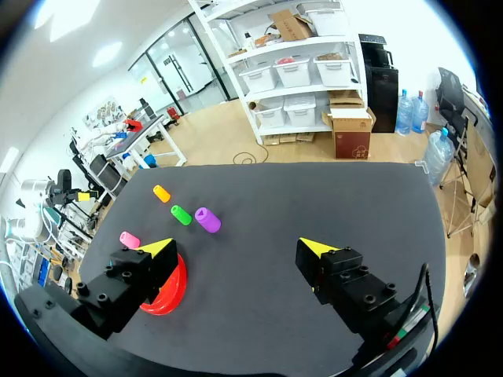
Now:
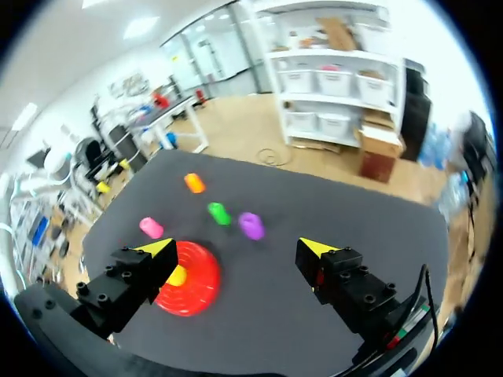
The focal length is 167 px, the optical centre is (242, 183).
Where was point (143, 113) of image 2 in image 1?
[120, 139]
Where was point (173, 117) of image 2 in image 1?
[149, 139]
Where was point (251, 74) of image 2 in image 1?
[219, 83]
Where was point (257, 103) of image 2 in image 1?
[227, 110]
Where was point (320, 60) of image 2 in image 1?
[277, 55]
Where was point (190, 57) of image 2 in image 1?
[158, 76]
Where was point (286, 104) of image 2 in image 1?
[252, 105]
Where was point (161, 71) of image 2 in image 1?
[132, 95]
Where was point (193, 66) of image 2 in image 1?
[162, 85]
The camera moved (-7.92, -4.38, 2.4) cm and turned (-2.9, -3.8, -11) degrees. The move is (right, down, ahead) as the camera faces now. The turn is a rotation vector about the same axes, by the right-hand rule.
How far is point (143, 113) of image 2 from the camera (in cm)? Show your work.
In image 1: (120, 139)
Lens distortion: too large to triangulate
Depth ~ 204.4 cm
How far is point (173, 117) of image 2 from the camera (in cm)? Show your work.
In image 1: (149, 139)
Lens distortion: too large to triangulate
Depth ~ 356.0 cm
